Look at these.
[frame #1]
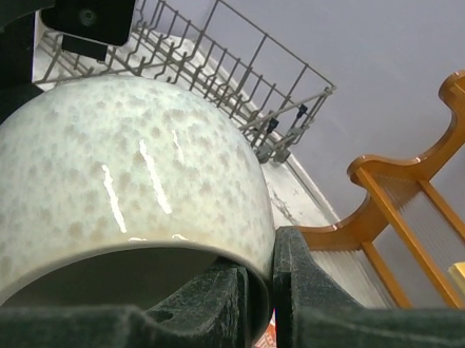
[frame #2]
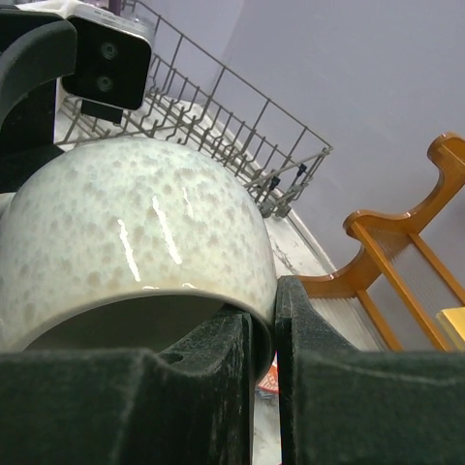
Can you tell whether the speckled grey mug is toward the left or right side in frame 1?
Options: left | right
left
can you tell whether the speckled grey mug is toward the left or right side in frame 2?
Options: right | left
left
